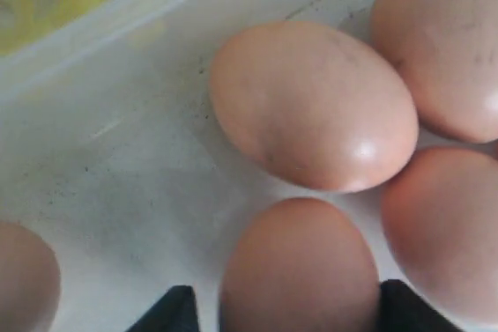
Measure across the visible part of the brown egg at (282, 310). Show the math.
Real span ≈ 3.7 cm
Edge pixels: (220, 310), (376, 310)
Span in the image = 376 - 220 = 156 px
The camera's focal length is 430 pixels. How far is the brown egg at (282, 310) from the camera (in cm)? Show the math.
Depth = focal length × real span / span in the image = 430 × 3.7 / 156 = 10.2 cm
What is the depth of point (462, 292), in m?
0.110
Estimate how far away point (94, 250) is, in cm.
13.0
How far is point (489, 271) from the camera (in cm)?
10.8
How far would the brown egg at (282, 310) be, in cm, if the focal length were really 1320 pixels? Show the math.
Depth = focal length × real span / span in the image = 1320 × 3.7 / 156 = 31.3 cm
